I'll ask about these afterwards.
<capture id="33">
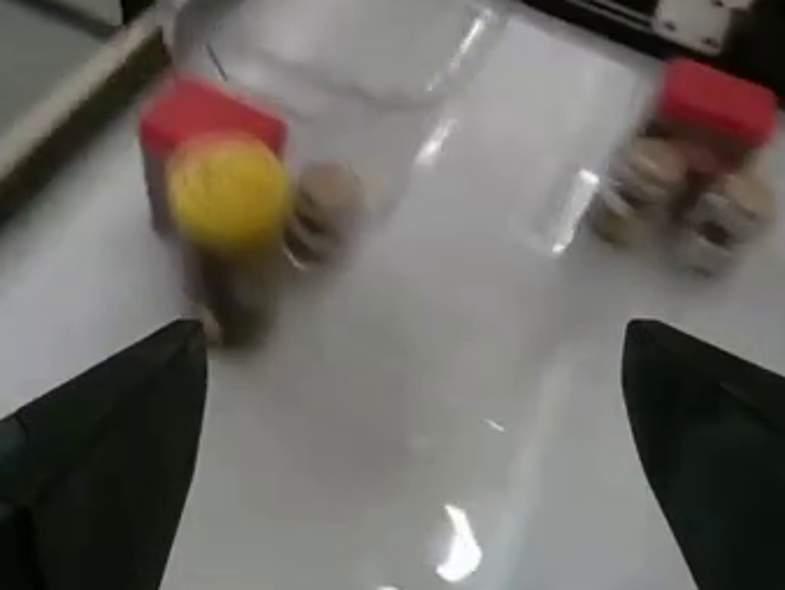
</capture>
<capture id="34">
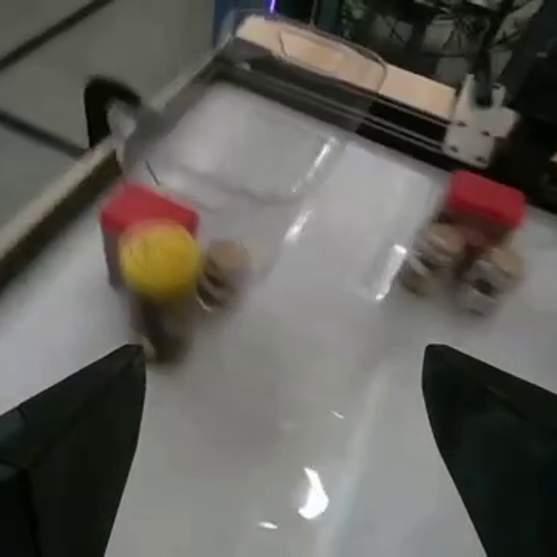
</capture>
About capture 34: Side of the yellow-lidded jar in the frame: left.
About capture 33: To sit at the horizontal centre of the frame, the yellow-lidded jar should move right.
